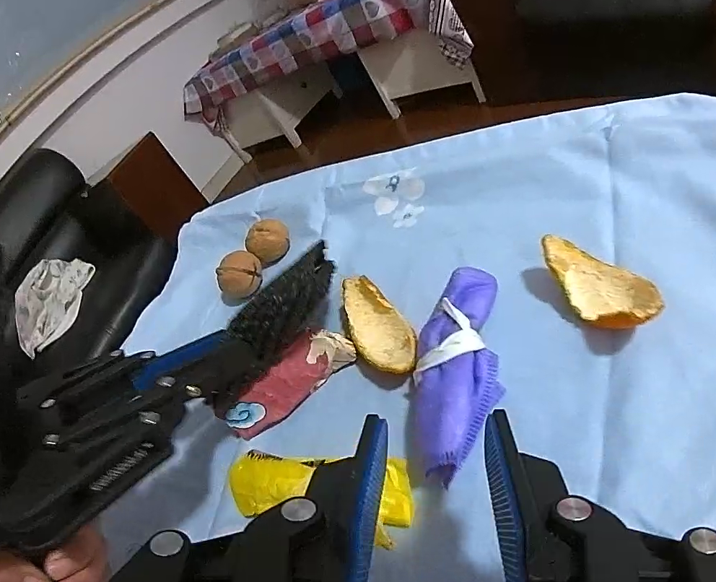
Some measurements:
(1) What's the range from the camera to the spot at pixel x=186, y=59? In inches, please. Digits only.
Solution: 70.9
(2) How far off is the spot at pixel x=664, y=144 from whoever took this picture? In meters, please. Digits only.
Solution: 0.210
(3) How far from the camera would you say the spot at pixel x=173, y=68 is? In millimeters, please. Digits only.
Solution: 1762
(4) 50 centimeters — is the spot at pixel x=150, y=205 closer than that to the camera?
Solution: No.
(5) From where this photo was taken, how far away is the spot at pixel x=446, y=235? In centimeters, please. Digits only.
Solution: 26.7
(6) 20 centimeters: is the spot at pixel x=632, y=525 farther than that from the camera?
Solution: No.
